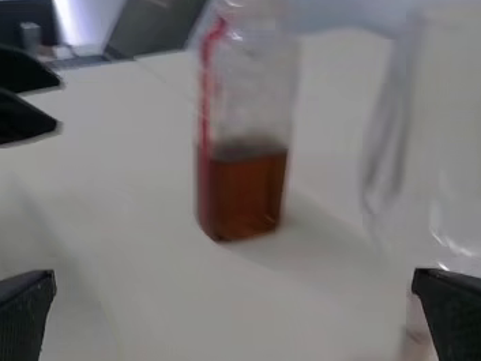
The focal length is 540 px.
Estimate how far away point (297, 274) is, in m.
0.34
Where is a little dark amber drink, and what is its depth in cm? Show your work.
Pixel: (240, 173)
Edge pixels: (198, 189), (284, 189)
Apparent size = 284 - 198 = 86 px
Actual size ~ 6.0 cm
Distance = focal length * actual size / apparent size = 540 * 6.0 / 86 = 37.7 cm
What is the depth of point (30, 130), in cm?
27.4
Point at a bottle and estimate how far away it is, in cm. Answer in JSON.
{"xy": [250, 57], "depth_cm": 31.4}
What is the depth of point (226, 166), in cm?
34.2
